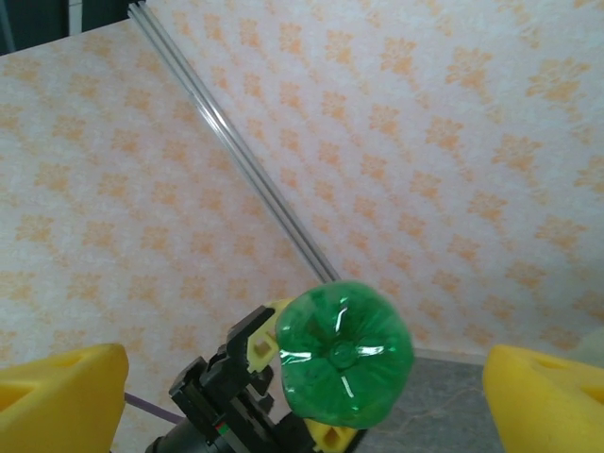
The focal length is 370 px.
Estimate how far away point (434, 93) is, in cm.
48.3
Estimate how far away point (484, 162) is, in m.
0.492
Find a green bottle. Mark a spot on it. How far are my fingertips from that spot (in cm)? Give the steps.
Where the fingertips would meet: at (307, 362), depth ≈ 9.3 cm
Green bottle: at (343, 337), depth ≈ 15.2 cm
Forward = object depth − fingertip depth = 15.2 − 9.3 = 5.9 cm
Right of the fingertips ≈ 1.5 cm
Down from the fingertips ≈ 1.2 cm
Distance = √(forward² + right² + down²) = √(5.9² + 1.5² + 1.2²) = 6.2 cm
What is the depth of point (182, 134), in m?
0.769
